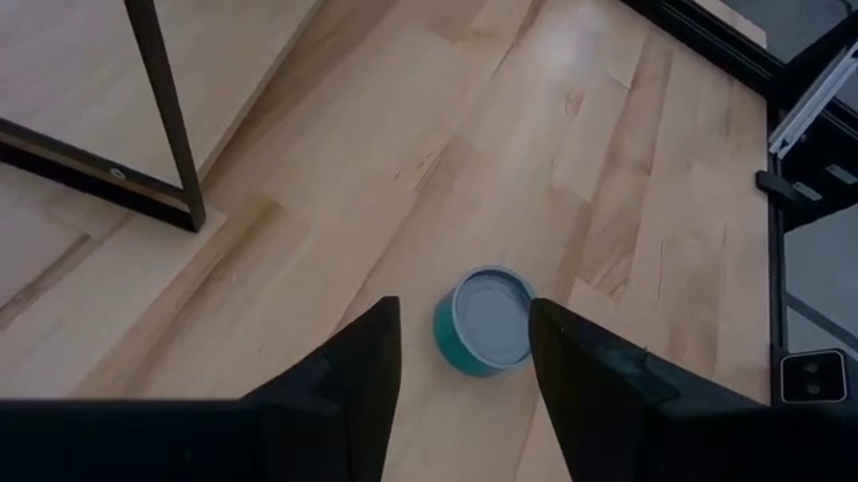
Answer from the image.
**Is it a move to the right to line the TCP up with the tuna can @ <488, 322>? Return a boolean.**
true

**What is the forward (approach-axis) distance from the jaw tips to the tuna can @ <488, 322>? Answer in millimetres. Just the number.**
145

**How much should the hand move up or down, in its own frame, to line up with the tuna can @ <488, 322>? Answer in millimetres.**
down by 84

